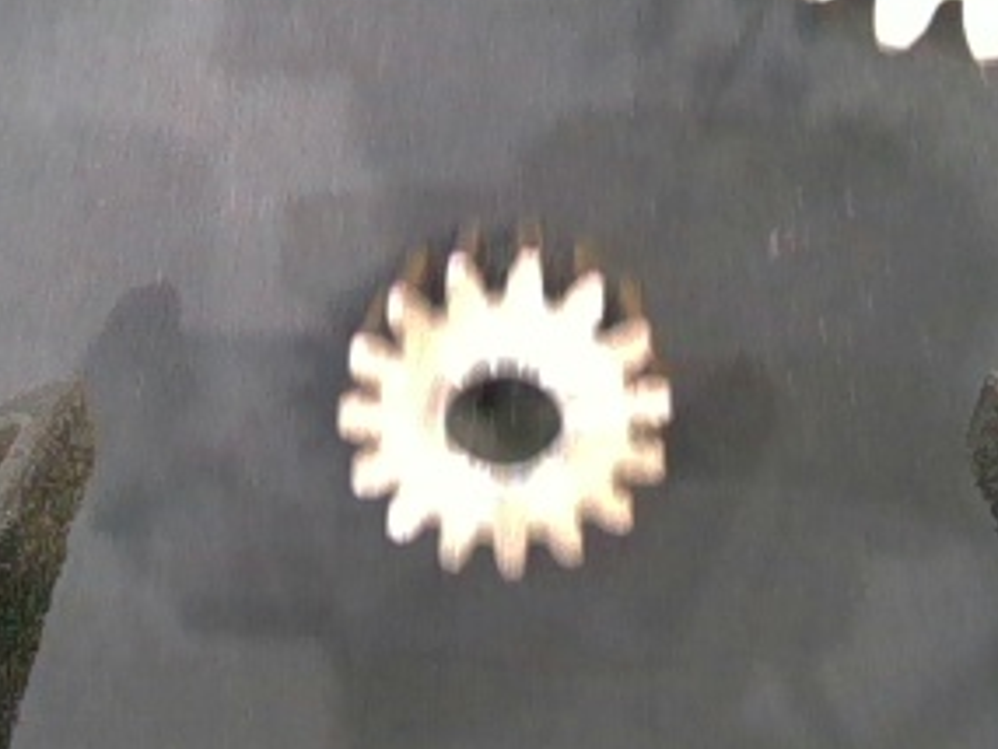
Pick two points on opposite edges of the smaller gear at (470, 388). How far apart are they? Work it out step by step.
Physical span ≈ 4.0 cm
Edge pixels: (368, 327), (632, 485)
Span in pixels = sqrt((632 - 368)^2 + (485 - 327)^2) = 308 px
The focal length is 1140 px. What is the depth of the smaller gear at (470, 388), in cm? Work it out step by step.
Depth = focal length * physical span / span in pixels = 1140 * 4.0 / 308 = 14.8 cm
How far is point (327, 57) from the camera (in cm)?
15.1
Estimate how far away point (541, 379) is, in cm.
14.4
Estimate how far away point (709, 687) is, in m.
0.186
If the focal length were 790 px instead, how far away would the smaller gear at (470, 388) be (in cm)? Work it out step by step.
Depth = focal length * physical span / span in pixels = 790 * 4.0 / 308 = 10.3 cm
